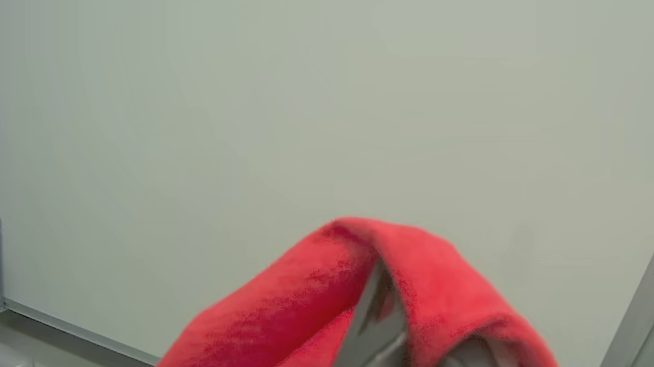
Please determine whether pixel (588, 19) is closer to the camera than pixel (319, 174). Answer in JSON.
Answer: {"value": true}
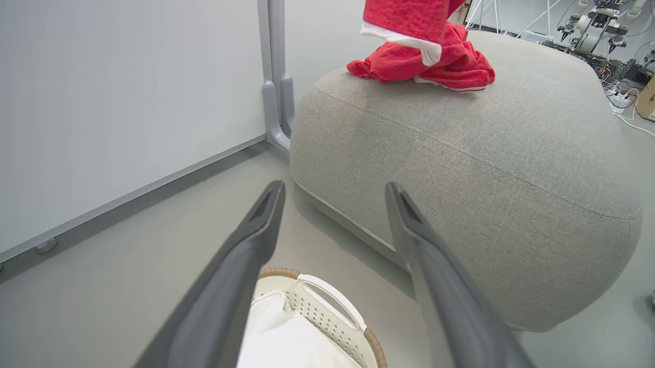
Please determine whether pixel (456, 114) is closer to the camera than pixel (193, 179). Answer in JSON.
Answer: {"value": true}
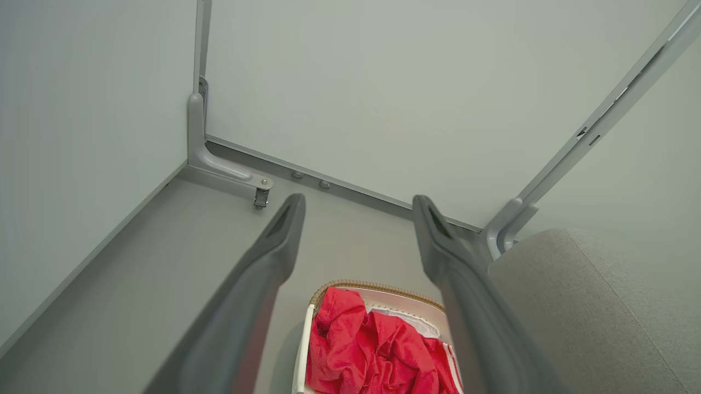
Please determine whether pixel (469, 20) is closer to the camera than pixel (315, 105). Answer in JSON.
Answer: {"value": true}
